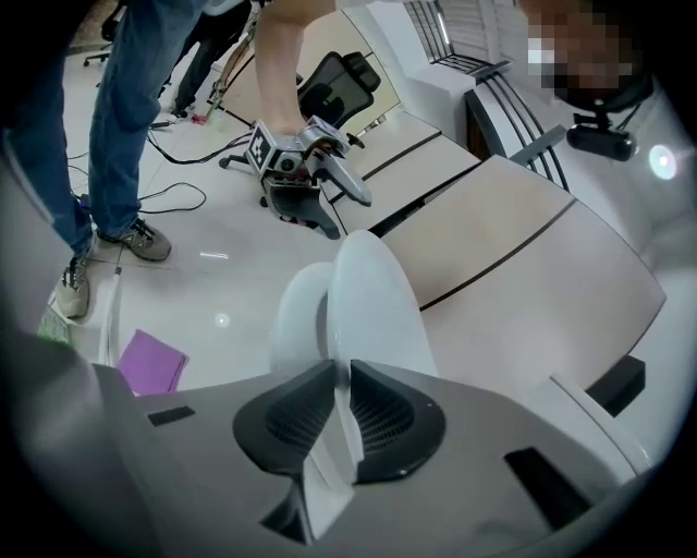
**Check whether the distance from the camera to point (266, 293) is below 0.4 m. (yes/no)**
no

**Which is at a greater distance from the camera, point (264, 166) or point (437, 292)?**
point (437, 292)

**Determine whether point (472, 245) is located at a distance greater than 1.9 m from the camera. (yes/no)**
no

